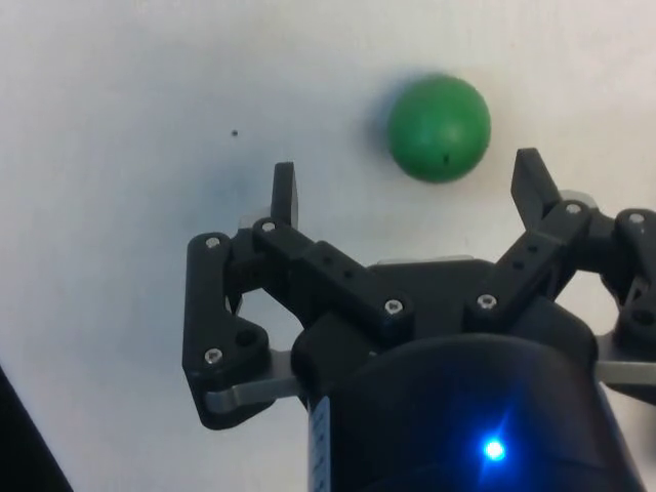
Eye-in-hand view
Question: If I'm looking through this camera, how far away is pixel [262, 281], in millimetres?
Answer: Maybe 181 mm.

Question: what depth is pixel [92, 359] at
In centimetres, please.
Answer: Depth: 39.0 cm.

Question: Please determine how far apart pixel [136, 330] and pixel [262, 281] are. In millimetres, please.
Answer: It comes to 217 mm.

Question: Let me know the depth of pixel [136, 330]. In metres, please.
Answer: I'd say 0.372 m.

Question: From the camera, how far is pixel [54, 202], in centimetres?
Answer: I'd say 31.5 cm.

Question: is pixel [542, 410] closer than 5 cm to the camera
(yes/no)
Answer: no

